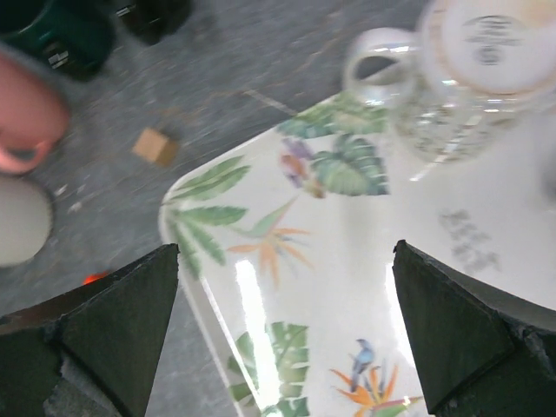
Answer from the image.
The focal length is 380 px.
Input: If you stretched a string from point x=130, y=293 straight to point x=178, y=43, how long would it be?
A) 7 inches
B) 23 inches
C) 13 inches
D) 41 inches
Output: C
Input: How far away from the viewer does point x=348, y=92 sit?
A) 3 inches
B) 12 inches
C) 8 inches
D) 5 inches
Output: B
Input: If you stretched a string from point x=11, y=236 straight to point x=533, y=203, how long would it be?
A) 82 inches
B) 17 inches
C) 8 inches
D) 38 inches
Output: B
